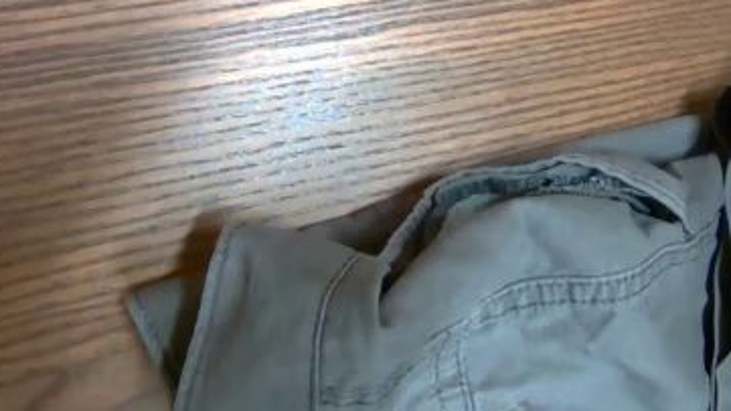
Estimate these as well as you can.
> Could you estimate how far the spot at pixel (x=713, y=395) is from the camera? A rough figure will do.
Approx. 24 cm
> Estimate the distance between the camera and the spot at pixel (x=347, y=25). A rough figure will do.
Approx. 22 cm
> Work out how far the spot at pixel (x=335, y=158) is from the camera's viewpoint. A rough figure will do.
Approx. 22 cm
> Looking at this photo, is the spot at pixel (x=610, y=118) or the spot at pixel (x=205, y=33) farther from where the picture was taken?
The spot at pixel (x=610, y=118)
> Give me the depth of the spot at pixel (x=644, y=15). A rough figure will do.
Approx. 24 cm
> How far is the spot at pixel (x=424, y=120) from me, looking through this camera? A rough figure will do.
Approx. 23 cm
> Could you work out the distance between the spot at pixel (x=713, y=395) and the spot at pixel (x=347, y=25)? A rough figure will do.
Approx. 20 cm
